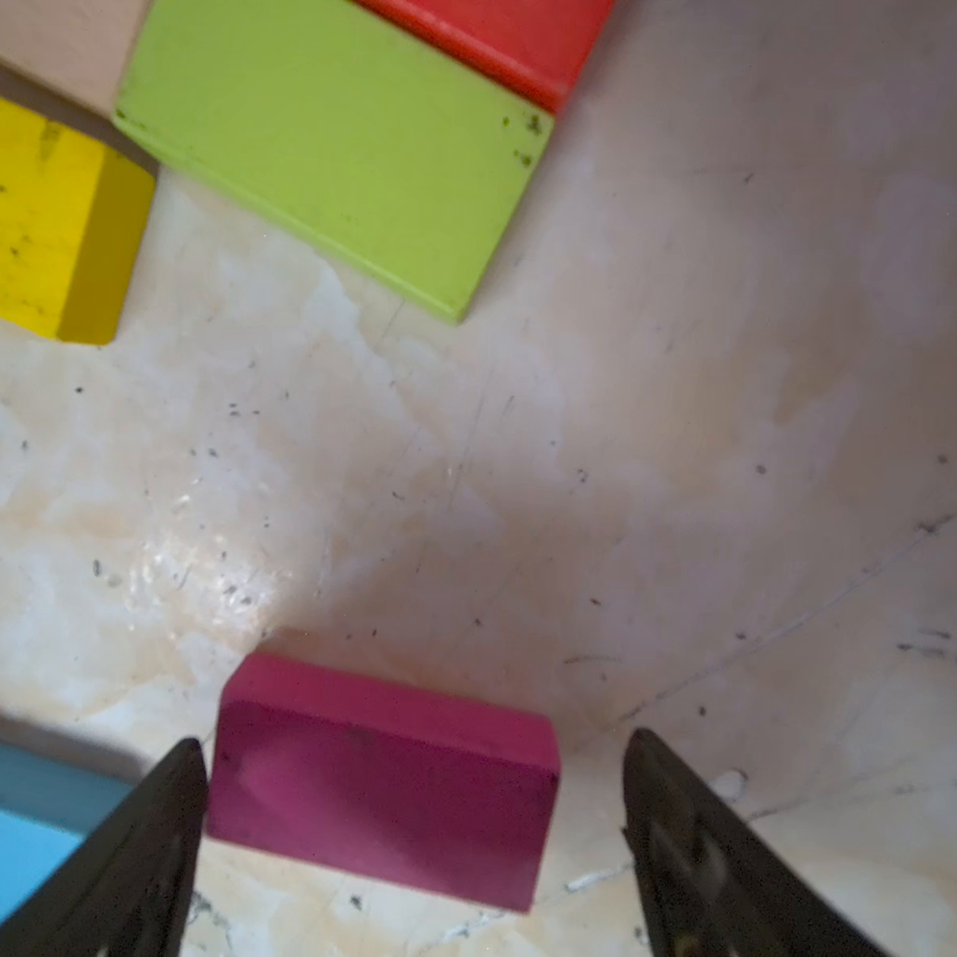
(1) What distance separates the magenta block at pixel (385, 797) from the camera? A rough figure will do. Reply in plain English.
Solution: The camera is 10 cm from the magenta block at pixel (385, 797).
